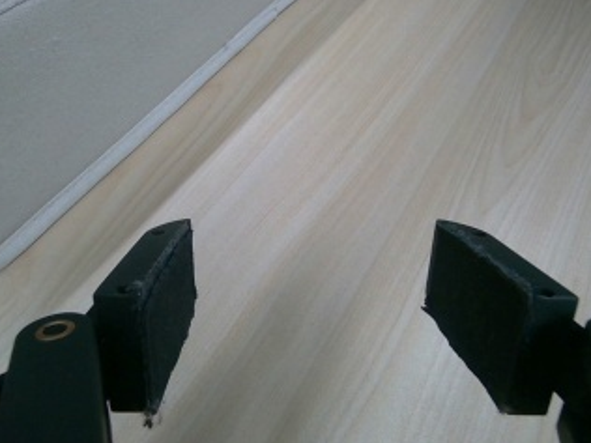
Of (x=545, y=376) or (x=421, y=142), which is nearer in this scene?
(x=545, y=376)

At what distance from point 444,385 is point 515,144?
15.4cm

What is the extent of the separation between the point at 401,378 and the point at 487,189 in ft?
0.389

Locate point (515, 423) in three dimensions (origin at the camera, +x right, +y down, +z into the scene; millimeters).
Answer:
(94, 86, 177)

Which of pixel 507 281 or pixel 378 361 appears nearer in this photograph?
pixel 507 281

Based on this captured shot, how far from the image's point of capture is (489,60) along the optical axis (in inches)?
11.17

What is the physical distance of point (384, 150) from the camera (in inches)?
9.31

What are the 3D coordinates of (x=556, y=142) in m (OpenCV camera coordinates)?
(0.160, -0.048, 0.255)

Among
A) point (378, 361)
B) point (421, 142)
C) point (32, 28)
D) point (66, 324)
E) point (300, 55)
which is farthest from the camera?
point (300, 55)

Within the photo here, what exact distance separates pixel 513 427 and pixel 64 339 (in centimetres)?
18.5

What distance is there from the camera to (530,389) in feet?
0.241

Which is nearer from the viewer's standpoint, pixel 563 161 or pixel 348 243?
pixel 348 243

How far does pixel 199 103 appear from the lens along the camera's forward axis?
0.235 m

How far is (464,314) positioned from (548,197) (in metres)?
0.185

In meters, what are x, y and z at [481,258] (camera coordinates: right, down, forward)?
(0.037, 0.008, 0.083)

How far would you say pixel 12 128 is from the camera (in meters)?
0.146

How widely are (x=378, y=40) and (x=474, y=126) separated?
0.291 feet

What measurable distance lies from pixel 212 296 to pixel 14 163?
9.9 cm

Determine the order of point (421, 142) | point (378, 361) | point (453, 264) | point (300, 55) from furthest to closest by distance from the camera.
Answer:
point (300, 55) > point (421, 142) > point (378, 361) > point (453, 264)

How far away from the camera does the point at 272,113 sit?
0.239 m

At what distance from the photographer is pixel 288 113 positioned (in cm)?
24.0

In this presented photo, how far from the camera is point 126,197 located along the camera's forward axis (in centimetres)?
20.2

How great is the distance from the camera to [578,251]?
0.725 ft
